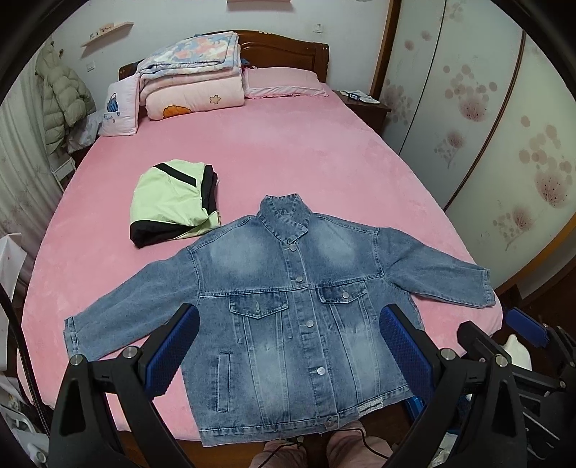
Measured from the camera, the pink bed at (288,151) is 0.88 metres away.
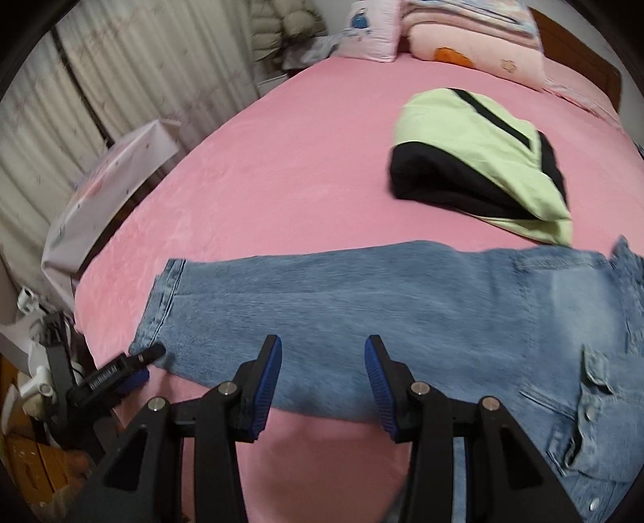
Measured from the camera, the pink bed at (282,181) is 0.39 metres away.
